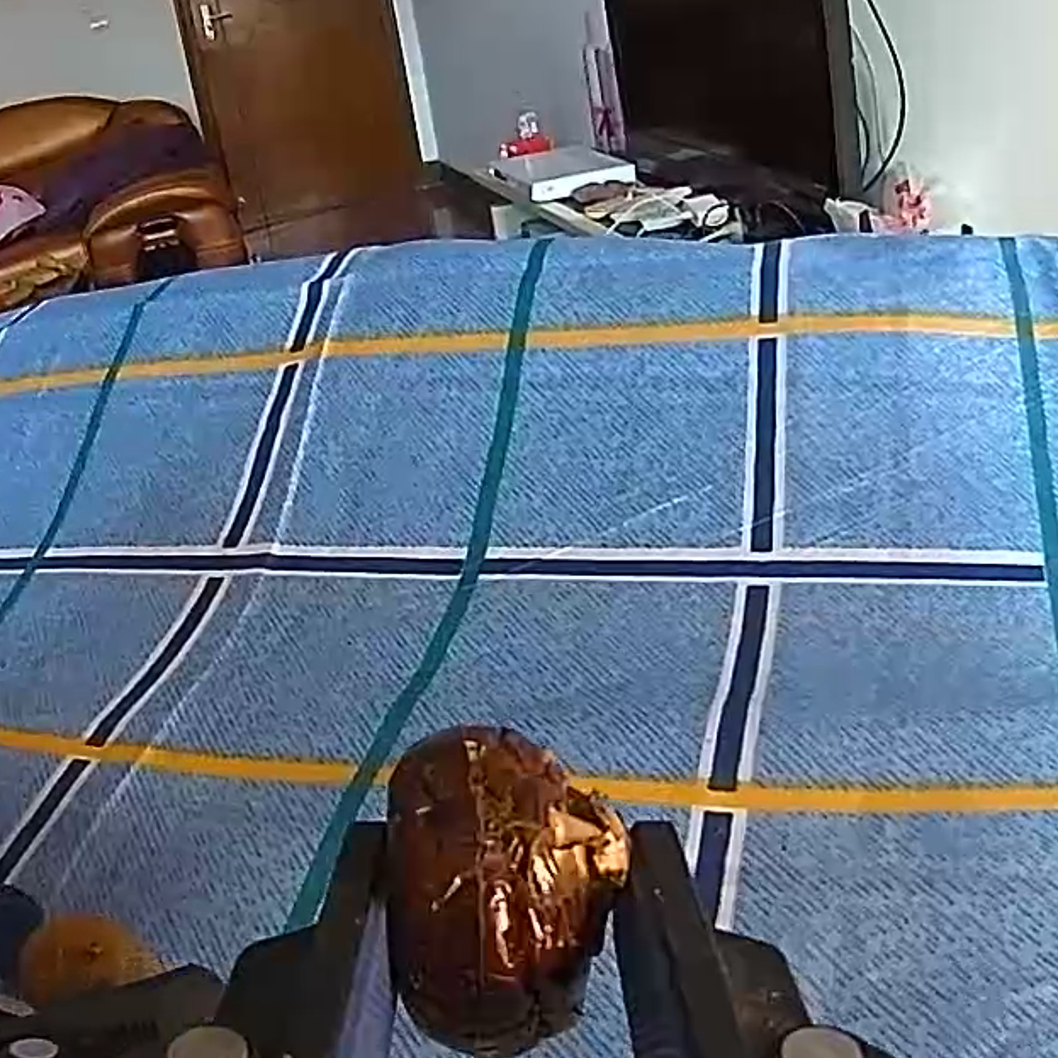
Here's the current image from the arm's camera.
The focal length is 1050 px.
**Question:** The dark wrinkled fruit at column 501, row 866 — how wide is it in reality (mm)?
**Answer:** 23 millimeters

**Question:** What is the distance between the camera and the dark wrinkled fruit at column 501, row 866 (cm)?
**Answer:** 10.3 centimeters

